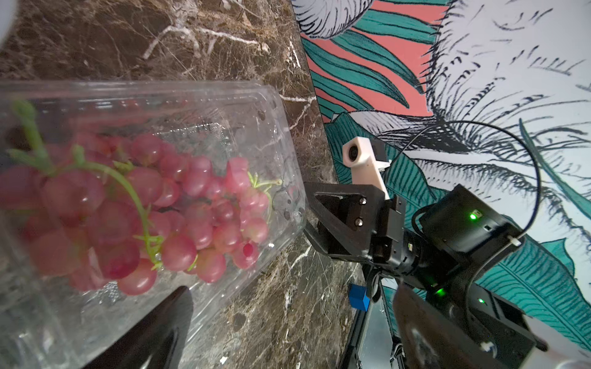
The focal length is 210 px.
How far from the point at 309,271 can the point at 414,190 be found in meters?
0.278

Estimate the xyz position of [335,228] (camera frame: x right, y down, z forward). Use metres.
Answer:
(0.039, 0.040, 0.180)

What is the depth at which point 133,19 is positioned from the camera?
160 millimetres

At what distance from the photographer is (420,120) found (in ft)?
1.232

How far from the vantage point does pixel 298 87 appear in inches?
13.11

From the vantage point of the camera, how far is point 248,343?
0.718 feet

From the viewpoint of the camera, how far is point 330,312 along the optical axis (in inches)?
14.01

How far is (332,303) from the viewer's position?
0.363 meters

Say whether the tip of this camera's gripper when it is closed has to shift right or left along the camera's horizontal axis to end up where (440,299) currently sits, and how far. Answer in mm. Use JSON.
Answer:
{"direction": "right", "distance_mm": 148}

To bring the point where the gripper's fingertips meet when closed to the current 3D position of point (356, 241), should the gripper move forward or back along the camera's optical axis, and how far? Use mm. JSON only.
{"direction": "forward", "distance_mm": 85}

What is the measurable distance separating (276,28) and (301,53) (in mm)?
62

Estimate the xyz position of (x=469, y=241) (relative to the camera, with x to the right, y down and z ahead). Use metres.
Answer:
(0.173, 0.056, 0.200)

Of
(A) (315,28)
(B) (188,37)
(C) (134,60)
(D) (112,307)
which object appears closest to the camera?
(D) (112,307)

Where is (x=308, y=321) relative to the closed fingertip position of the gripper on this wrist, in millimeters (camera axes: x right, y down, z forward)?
(27, 146, 209)

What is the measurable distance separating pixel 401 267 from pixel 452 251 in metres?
0.053

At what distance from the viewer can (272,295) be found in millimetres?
252

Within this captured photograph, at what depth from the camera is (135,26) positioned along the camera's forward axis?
0.528 feet

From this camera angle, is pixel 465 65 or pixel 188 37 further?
pixel 465 65

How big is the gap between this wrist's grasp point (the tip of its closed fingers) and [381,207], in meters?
0.135

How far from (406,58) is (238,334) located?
17.53 inches

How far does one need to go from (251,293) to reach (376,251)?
0.139m

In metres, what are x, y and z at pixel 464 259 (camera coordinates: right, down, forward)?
(0.172, 0.075, 0.204)

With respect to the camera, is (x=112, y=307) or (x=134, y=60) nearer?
(x=112, y=307)

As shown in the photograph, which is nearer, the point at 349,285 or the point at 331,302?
the point at 331,302

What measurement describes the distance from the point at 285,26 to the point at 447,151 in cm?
34.3

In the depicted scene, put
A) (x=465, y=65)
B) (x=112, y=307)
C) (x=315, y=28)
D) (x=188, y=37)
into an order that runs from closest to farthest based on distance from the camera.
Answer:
1. (x=112, y=307)
2. (x=188, y=37)
3. (x=465, y=65)
4. (x=315, y=28)

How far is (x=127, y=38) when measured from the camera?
15.6 cm
